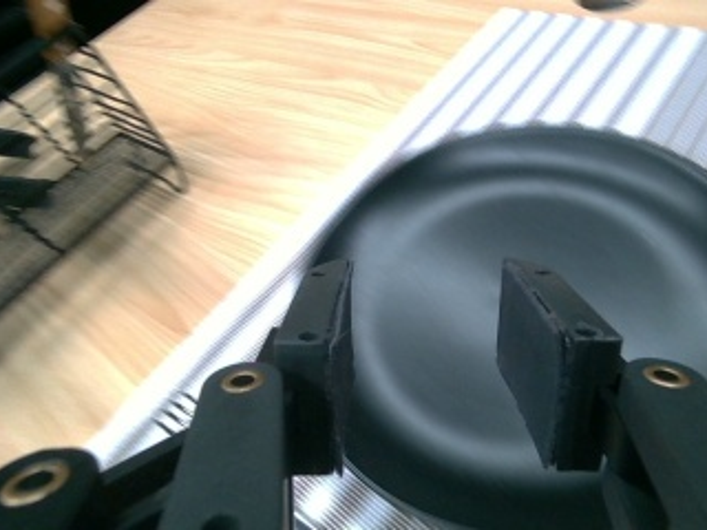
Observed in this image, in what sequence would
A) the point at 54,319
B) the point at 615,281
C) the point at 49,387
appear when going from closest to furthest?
the point at 615,281 < the point at 49,387 < the point at 54,319

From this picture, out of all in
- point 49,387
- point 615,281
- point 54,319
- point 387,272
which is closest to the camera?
point 615,281

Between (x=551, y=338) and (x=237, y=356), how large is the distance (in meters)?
0.217

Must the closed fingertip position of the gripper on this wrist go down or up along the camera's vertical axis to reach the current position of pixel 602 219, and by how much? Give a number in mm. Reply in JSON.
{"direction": "up", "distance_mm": 30}

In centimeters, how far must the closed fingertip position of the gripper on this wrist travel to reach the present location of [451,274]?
14.0

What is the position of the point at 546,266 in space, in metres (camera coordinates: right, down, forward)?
(0.097, 0.001, 0.235)

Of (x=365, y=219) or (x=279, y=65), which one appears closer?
(x=365, y=219)

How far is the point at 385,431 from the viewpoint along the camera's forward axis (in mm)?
206

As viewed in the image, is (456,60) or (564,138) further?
(456,60)

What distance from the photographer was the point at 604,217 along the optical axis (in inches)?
9.38

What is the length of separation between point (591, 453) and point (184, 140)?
1.344 feet

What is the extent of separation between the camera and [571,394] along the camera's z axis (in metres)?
0.071

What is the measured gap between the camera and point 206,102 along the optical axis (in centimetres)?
44.3

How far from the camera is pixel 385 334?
0.238 m

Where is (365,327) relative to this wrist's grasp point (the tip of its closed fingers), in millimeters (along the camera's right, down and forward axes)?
(-11, 25, 130)

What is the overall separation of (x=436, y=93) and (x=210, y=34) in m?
0.303

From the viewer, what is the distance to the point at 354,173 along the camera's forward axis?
32.8cm

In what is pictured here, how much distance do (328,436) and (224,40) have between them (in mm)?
523

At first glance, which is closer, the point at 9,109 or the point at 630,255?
the point at 630,255

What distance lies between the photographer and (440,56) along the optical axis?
383 millimetres

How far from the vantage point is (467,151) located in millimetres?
273

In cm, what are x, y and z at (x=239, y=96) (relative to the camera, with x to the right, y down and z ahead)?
(-10.0, -15.0, 43.3)

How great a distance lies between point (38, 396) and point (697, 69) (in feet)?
1.483

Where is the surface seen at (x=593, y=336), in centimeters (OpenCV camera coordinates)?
(3.6, 1.1, 6.9)

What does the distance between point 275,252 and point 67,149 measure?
11.27 inches

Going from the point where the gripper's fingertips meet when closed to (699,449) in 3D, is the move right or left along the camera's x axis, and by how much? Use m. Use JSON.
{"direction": "right", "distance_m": 0.022}

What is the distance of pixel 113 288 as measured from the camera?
328 millimetres
